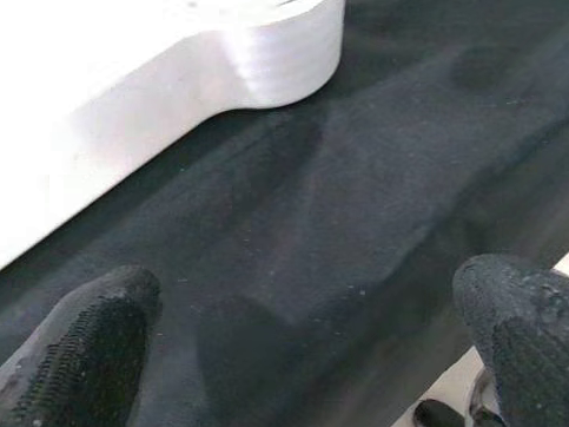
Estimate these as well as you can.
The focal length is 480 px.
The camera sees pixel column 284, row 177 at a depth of 20 cm.
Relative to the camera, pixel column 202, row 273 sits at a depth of 18 cm.
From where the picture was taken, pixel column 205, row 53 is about 19 cm away.
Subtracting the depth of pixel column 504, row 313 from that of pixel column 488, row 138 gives 12 cm.
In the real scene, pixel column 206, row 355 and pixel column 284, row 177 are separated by 8 cm, point to point.
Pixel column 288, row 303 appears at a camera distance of 17 cm.
